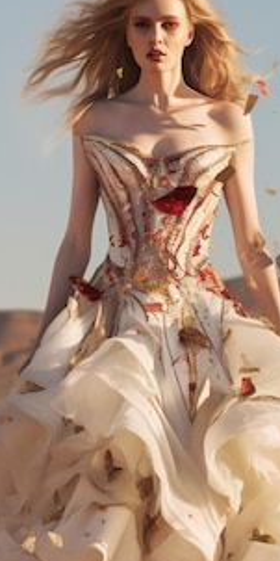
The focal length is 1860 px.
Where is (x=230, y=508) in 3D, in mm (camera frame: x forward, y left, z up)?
(5888, -288, -720)

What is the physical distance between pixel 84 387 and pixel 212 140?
43.6 inches

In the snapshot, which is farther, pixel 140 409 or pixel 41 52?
pixel 41 52

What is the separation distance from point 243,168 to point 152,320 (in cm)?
72

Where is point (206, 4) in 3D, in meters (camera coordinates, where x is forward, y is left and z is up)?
(6.81, -0.24, 1.00)

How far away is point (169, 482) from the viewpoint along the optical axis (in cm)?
587

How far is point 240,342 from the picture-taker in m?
6.34

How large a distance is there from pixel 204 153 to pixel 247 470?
1236 mm

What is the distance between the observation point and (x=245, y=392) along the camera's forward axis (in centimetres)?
611

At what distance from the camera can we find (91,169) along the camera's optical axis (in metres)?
6.74

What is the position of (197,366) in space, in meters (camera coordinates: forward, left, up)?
(6.27, -0.19, -0.29)

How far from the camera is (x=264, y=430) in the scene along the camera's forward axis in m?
5.92

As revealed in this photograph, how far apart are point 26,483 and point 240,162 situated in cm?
140

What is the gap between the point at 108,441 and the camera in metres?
5.92

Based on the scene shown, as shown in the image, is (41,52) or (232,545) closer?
(232,545)

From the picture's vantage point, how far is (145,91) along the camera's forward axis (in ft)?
22.1

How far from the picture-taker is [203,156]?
21.5ft

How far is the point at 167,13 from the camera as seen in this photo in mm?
6682

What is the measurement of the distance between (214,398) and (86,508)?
0.61 m

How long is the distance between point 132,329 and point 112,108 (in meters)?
0.89
